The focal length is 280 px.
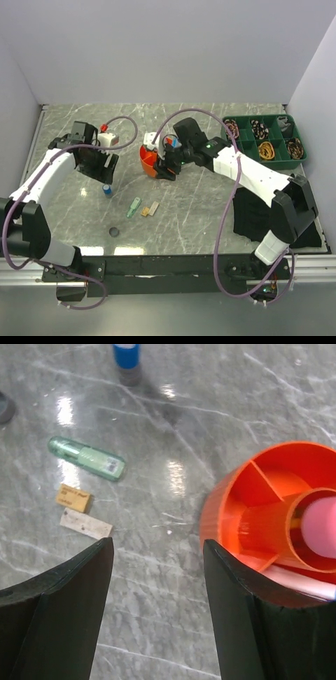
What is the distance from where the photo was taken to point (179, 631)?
1.015 feet

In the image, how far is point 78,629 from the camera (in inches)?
3.83

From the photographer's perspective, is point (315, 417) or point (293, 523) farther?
point (315, 417)

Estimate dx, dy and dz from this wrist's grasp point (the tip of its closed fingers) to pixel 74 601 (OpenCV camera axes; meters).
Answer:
(-0.025, 0.013, -0.057)

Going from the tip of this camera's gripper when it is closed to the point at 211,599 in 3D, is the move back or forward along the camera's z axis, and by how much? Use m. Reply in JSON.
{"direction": "back", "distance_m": 0.023}

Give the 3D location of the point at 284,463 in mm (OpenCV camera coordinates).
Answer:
(117, -49, 278)

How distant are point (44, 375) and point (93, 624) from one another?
30.1 cm

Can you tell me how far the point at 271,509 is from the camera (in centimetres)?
23.0

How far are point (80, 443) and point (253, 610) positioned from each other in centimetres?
28.1

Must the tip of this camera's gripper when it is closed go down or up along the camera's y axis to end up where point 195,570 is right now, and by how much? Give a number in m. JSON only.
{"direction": "down", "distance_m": 0.049}

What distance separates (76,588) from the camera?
9.5cm

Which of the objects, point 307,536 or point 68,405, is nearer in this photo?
point 307,536

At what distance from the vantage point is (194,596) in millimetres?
312

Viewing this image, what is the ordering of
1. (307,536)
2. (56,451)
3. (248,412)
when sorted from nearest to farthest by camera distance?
(307,536), (56,451), (248,412)

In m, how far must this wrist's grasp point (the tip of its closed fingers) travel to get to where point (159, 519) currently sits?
0.163

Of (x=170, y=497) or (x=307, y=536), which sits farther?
(x=170, y=497)

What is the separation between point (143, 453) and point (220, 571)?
0.231 metres

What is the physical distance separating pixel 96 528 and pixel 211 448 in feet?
0.520

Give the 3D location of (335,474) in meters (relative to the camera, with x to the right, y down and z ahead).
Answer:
(0.156, -0.035, 0.255)

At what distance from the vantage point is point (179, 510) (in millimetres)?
314

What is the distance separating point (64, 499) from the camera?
0.961ft

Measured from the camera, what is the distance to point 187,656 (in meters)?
0.309

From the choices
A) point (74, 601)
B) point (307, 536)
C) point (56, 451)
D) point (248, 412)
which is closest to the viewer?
point (74, 601)

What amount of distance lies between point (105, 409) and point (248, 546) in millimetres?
217

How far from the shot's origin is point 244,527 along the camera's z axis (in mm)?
278

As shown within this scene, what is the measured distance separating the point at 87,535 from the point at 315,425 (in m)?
0.298

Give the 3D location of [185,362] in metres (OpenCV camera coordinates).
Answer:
(0.020, -0.175, 0.321)
